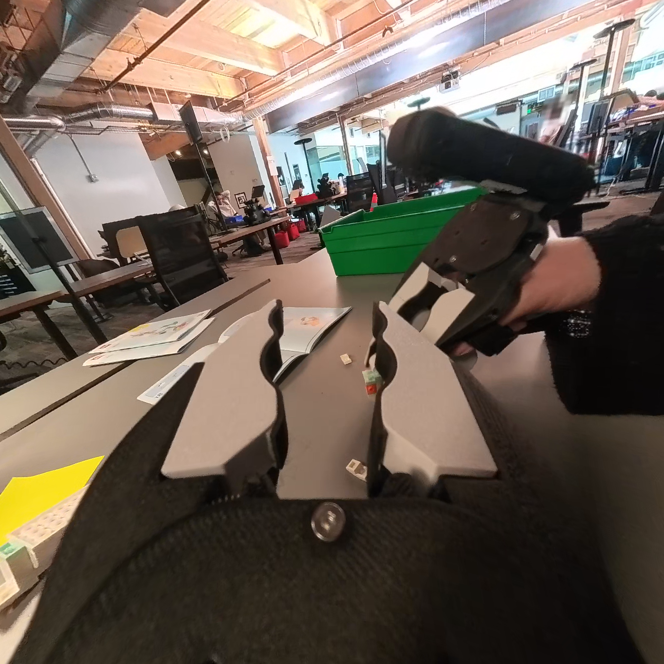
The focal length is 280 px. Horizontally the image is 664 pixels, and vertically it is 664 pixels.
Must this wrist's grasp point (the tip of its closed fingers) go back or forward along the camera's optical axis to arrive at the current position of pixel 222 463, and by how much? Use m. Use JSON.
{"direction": "back", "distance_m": 0.089}

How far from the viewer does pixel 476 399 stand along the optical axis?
0.08 metres

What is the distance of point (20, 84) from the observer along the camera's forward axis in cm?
323.7

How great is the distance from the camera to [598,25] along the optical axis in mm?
4254

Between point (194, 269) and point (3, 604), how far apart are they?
2.22m

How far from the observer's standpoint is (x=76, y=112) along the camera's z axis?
4.33 m

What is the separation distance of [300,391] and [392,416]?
20.9 centimetres

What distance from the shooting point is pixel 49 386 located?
1.382 feet

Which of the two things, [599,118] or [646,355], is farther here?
[599,118]

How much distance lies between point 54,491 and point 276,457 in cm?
28.5

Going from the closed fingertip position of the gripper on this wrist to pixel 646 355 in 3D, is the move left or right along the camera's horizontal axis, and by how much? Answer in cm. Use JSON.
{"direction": "right", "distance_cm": 19.4}

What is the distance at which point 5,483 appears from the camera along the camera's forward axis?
0.25 m

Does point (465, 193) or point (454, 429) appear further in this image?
point (465, 193)

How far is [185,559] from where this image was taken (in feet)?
0.15

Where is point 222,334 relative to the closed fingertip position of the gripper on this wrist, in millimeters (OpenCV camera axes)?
(-167, 19, 274)

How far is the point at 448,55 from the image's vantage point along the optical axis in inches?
176.63

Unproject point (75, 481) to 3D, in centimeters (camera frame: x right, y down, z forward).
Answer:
(-21.6, 12.6, 23.5)

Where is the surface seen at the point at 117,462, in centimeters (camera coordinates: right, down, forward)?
(-4.9, 3.0, 6.3)

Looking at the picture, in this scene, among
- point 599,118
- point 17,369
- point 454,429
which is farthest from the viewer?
point 599,118

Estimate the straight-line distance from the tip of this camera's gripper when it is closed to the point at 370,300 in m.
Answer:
0.30

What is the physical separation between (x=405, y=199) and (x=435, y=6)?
2622 mm

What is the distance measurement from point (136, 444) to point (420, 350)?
8.7 centimetres

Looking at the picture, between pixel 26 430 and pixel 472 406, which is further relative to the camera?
pixel 26 430

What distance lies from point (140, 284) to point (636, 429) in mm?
2447

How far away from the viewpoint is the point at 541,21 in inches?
152.72

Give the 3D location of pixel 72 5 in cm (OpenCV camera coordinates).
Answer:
(-217.9, -274.2, 233.8)

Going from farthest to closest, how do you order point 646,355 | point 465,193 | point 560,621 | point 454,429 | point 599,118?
point 599,118 > point 465,193 > point 646,355 > point 454,429 > point 560,621
